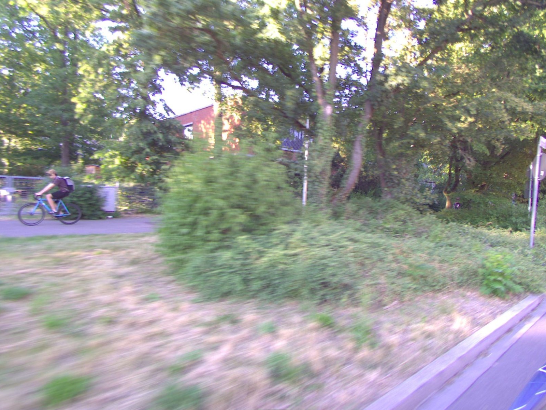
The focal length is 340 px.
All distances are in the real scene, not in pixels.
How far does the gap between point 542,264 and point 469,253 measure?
1.43m

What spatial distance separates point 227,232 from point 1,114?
2448cm

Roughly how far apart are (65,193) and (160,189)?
685cm

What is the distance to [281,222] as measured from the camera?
5861 millimetres

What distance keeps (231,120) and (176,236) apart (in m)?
2.04

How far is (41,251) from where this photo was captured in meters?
6.56

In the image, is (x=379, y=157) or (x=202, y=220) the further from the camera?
(x=379, y=157)

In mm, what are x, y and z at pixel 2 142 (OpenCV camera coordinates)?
(-16868, -3738, 21318)

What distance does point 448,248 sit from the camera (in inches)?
250

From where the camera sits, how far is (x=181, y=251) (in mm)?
5305

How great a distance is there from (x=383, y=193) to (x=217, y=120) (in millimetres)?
6630

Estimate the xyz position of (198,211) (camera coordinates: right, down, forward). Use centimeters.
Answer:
(-113, 9, 521)

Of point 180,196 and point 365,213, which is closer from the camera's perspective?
point 180,196

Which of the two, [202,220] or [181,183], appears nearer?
[202,220]

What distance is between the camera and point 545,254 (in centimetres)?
776

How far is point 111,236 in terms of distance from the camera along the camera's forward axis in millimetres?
8801

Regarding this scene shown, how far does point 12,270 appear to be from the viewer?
510cm

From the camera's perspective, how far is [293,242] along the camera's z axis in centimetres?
490

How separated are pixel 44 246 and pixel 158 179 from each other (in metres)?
3.07

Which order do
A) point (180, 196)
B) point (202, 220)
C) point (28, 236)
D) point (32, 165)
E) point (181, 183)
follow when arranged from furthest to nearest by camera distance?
point (32, 165)
point (28, 236)
point (181, 183)
point (180, 196)
point (202, 220)

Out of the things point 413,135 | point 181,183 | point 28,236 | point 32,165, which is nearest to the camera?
point 181,183

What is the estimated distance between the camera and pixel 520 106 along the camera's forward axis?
726cm

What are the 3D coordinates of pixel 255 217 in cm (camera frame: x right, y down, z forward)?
(-29, 20, 562)
